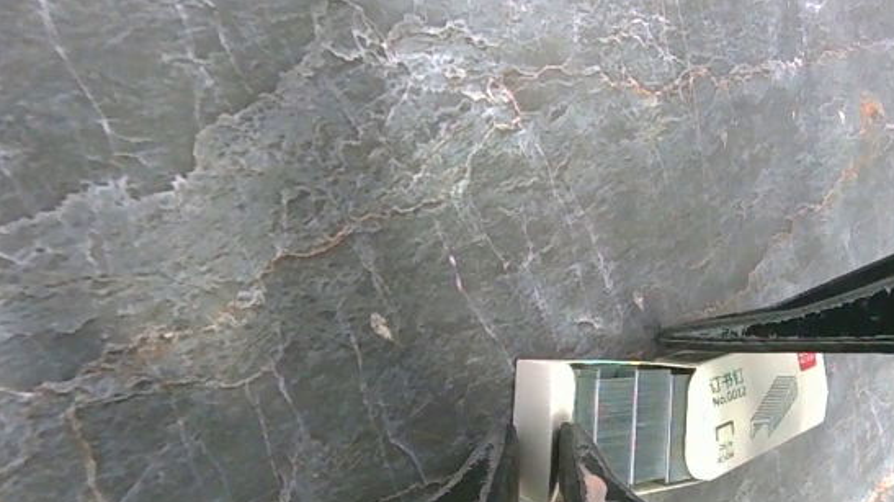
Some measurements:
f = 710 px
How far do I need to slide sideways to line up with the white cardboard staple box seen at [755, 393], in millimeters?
Right: 58 mm.
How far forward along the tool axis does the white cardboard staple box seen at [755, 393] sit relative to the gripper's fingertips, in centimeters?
2.9 cm.
